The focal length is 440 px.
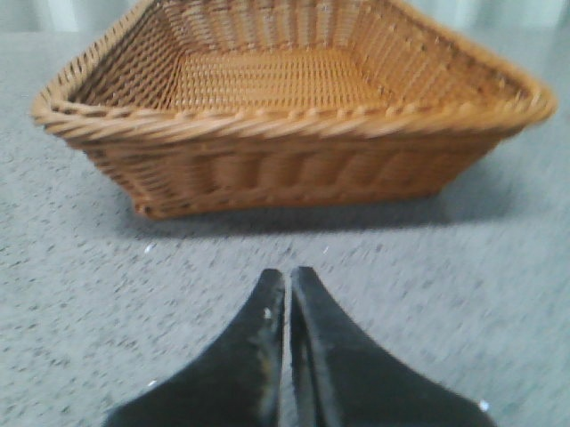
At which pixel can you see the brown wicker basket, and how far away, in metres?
[295, 159], 0.203 metres

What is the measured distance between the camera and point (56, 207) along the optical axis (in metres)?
0.24

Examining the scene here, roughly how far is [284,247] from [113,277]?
0.261ft

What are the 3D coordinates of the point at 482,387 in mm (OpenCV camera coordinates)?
(69, 68, 156)

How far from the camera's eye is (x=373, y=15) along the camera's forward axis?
421 mm

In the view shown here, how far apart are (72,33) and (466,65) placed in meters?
0.52

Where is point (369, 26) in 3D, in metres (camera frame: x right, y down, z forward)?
(0.080, -0.162, 0.423)

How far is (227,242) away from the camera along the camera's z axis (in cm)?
22.0

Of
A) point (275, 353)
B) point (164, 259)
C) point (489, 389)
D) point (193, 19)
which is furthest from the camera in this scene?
point (193, 19)

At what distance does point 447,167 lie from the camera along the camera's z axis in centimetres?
22.4

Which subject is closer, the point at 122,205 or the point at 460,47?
the point at 122,205

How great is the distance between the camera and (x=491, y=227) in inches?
9.17

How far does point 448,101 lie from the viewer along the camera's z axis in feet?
0.90

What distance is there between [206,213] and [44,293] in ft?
0.28

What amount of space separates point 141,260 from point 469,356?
0.481 feet

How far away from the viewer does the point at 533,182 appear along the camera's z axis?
0.890ft

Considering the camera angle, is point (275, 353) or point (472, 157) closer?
point (275, 353)

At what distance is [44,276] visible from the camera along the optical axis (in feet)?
0.65
